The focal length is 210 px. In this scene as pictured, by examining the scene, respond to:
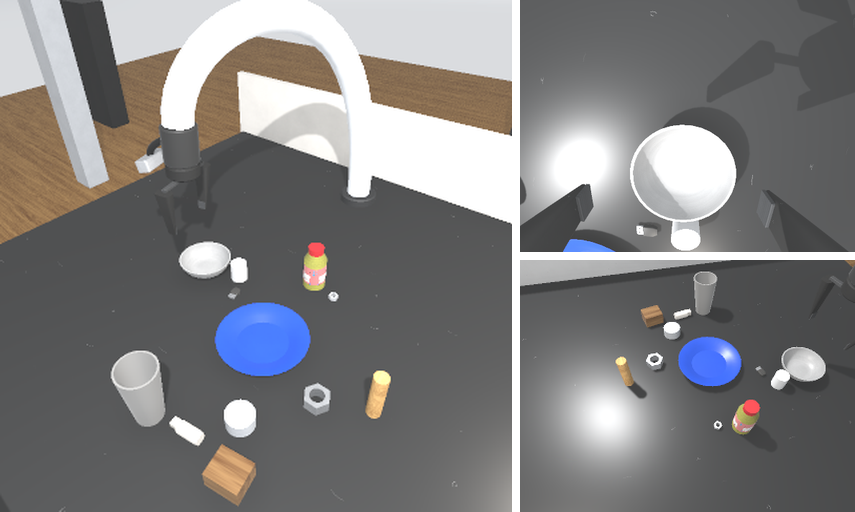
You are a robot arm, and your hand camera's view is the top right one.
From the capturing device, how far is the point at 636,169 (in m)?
0.212

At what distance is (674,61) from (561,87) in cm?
13.9

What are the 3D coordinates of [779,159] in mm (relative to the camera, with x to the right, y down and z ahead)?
(114, 40, 239)

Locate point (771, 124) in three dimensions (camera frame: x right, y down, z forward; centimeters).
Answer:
(9.8, -0.2, 23.1)

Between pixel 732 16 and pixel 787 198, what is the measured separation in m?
0.238

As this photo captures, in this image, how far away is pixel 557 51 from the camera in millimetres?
212

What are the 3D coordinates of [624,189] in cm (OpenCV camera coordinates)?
(-7.9, 7.9, 24.4)

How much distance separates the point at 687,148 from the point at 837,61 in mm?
226

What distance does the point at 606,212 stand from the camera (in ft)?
0.820

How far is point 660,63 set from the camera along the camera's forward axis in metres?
0.218

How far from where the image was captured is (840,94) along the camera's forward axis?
8.85 inches

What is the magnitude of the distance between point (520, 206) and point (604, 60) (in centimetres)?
27.8

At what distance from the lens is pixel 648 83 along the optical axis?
22.2 centimetres

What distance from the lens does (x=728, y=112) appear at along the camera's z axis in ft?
0.749

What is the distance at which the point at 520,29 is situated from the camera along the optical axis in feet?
0.669

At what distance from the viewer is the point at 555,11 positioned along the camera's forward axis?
0.665 ft
